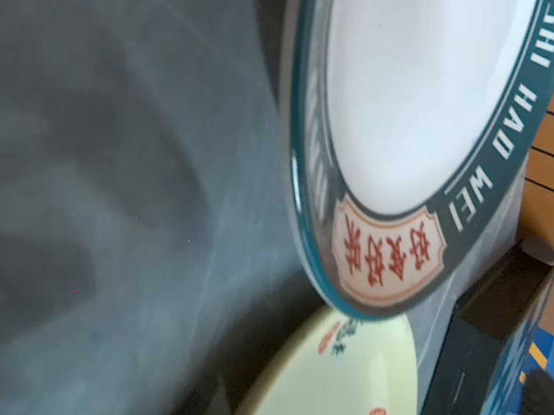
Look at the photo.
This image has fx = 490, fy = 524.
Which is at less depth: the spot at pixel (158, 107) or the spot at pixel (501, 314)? spot at pixel (158, 107)
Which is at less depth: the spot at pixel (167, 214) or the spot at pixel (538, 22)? spot at pixel (167, 214)
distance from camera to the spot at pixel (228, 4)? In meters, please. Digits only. 0.091
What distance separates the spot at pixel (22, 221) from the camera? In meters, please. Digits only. 0.084
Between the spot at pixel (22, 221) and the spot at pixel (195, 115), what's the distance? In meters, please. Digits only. 0.031
